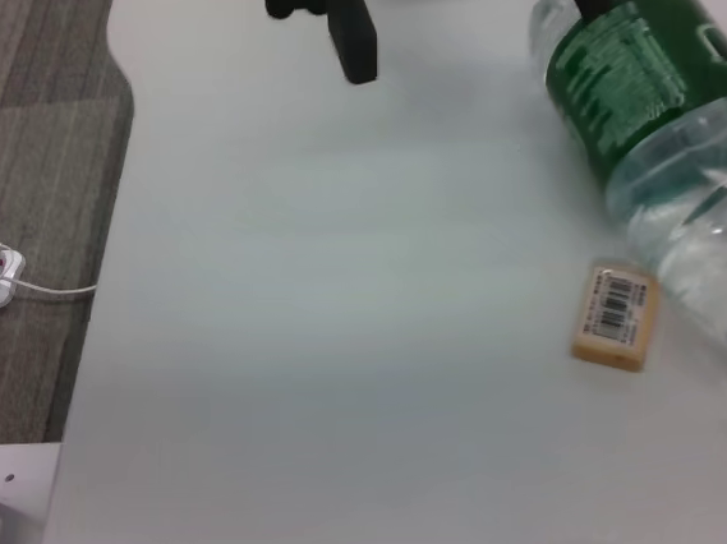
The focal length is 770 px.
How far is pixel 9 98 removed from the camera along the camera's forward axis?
4.567 feet

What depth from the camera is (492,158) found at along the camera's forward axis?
306mm

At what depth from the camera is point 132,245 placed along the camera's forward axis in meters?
0.317

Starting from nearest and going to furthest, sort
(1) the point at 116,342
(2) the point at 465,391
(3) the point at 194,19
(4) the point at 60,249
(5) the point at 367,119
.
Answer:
(2) the point at 465,391
(1) the point at 116,342
(5) the point at 367,119
(3) the point at 194,19
(4) the point at 60,249

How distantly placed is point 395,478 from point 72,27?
4.670 feet

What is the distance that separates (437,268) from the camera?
0.286 meters

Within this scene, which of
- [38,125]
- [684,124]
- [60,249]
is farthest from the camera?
[38,125]

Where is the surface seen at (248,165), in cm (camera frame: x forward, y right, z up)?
(32.6, -4.8, 4.5)

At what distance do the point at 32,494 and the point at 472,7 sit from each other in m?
0.734

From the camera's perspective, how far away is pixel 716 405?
0.243m

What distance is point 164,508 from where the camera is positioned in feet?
0.847

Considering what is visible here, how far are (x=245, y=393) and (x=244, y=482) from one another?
31 millimetres

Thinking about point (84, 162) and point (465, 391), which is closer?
point (465, 391)

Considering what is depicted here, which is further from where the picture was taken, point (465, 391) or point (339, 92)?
point (339, 92)

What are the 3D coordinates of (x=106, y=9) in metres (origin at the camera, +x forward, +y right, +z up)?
(1.469, -0.480, 0.492)

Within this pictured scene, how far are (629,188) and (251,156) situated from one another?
0.521 feet

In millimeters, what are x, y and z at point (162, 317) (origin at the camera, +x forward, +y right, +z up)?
(295, -76, -17)

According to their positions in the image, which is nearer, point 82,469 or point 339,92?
point 82,469

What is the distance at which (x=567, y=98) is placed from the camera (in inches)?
10.36

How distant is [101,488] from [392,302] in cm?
11.7

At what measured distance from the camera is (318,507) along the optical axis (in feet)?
0.817

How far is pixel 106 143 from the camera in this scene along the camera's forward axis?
129.7cm

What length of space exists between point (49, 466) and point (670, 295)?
76.2 centimetres
